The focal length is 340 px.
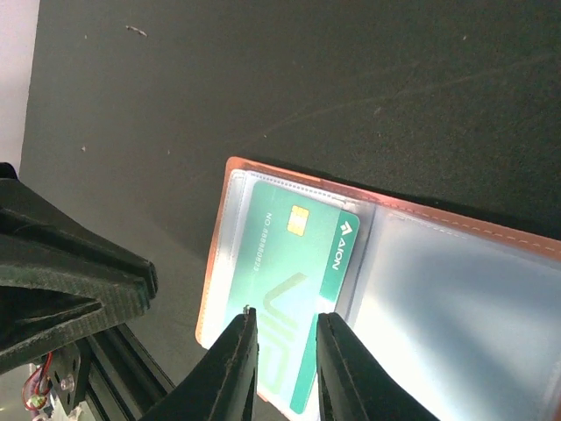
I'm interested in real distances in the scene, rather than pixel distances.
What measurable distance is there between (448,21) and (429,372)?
11.4cm

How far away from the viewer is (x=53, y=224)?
132 millimetres

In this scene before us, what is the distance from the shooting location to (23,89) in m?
0.529

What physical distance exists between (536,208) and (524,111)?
2.8cm

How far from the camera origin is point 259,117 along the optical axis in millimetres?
171

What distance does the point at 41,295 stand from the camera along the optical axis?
0.147m

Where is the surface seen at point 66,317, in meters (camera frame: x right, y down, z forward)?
(-0.082, 0.041, 0.132)

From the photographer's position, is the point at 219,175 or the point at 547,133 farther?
the point at 219,175

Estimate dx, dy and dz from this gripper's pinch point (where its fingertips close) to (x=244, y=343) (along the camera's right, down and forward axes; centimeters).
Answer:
(-1.0, -0.4, -1.9)

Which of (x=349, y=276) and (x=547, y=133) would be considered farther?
(x=349, y=276)

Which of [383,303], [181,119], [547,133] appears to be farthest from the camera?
[181,119]

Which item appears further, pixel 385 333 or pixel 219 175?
pixel 219 175

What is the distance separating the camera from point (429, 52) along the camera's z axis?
11.7 cm

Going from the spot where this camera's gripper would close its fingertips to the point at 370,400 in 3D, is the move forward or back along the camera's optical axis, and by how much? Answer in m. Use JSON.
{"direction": "back", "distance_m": 0.042}

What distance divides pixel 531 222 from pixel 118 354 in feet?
0.931

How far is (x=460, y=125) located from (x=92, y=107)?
0.322 m

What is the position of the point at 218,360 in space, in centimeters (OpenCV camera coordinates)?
(-1.1, 2.9, 6.6)

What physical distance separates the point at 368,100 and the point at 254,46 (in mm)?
77

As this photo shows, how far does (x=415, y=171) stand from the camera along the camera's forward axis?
0.391 ft

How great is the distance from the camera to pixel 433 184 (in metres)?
0.115

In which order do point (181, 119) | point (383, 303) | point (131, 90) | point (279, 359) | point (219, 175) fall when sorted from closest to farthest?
point (383, 303) → point (279, 359) → point (219, 175) → point (181, 119) → point (131, 90)

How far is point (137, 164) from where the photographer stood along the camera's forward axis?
0.841 ft

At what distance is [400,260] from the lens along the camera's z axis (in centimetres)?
11.3

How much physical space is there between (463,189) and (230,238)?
102 millimetres

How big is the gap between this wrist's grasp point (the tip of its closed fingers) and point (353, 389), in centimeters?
4.0

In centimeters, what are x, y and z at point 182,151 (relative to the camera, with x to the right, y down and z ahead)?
(-5.9, -3.8, 21.6)

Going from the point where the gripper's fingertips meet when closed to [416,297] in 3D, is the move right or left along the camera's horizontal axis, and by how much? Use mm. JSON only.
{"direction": "right", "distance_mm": 42}
